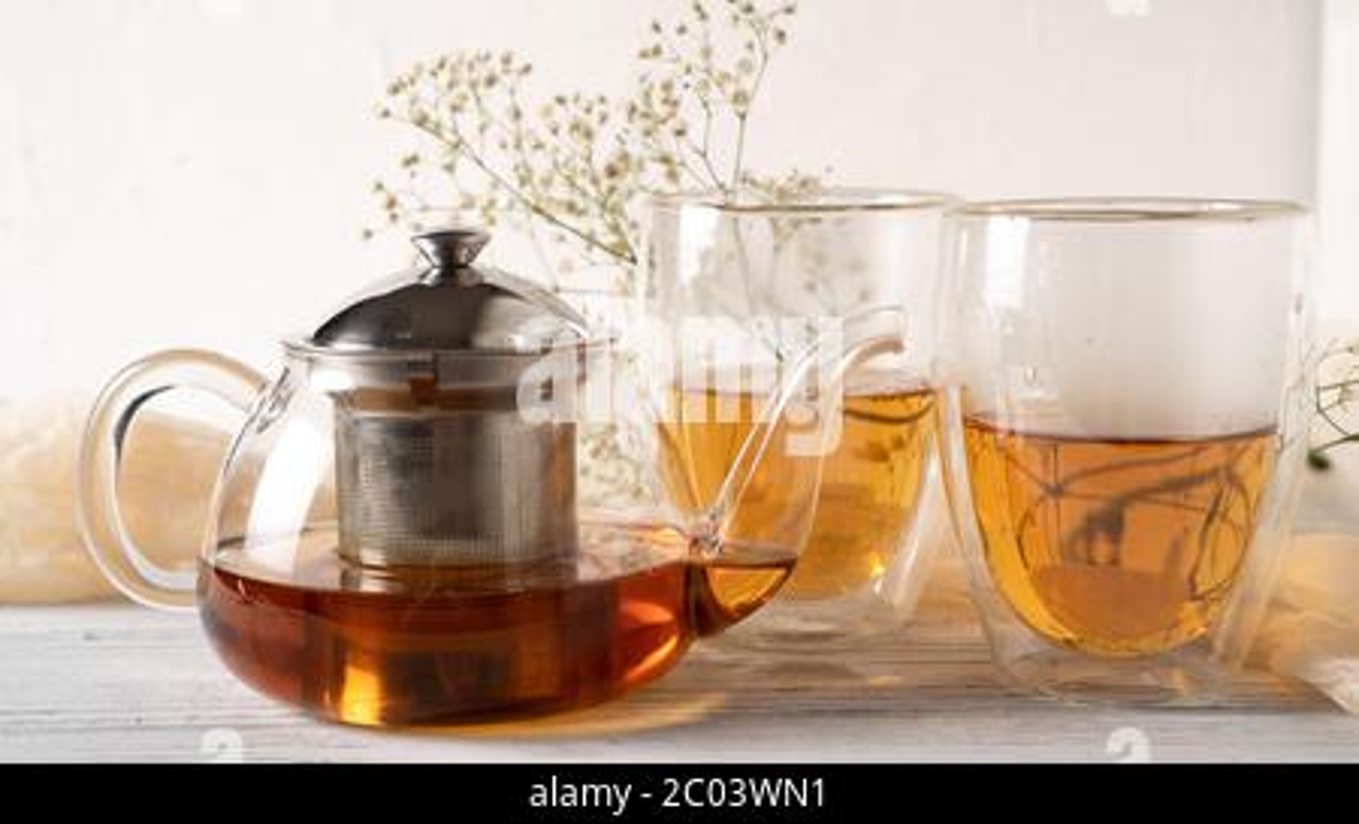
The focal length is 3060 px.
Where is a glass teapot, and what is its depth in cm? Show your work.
Location: (460, 502)
Endpoints: (86, 520), (816, 490)
Apparent span = √((816 - 86)² + (520 - 490)²) = 731 px
Actual span ≈ 17.8 cm
Distance = focal length × actual span / apparent span = 3060 × 17.8 / 731 = 74.5 cm
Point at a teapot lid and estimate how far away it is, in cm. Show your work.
Location: (454, 309)
Endpoints: (318, 327), (578, 312)
Apparent span = √((578 - 318)² + (327 - 312)²) = 260 px
Actual span ≈ 6.3 cm
Distance = focal length × actual span / apparent span = 3060 × 6.3 / 260 = 74.1 cm
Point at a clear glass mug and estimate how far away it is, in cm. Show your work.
Location: (1127, 430)
Endpoints: (1115, 695), (1134, 200)
Apparent span = √((1134 - 1115)² + (695 - 200)²) = 495 px
Actual span ≈ 12.3 cm
Distance = focal length × actual span / apparent span = 3060 × 12.3 / 495 = 76.0 cm
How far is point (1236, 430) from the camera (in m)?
0.756
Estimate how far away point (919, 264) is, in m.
0.796
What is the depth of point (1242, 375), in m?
0.752
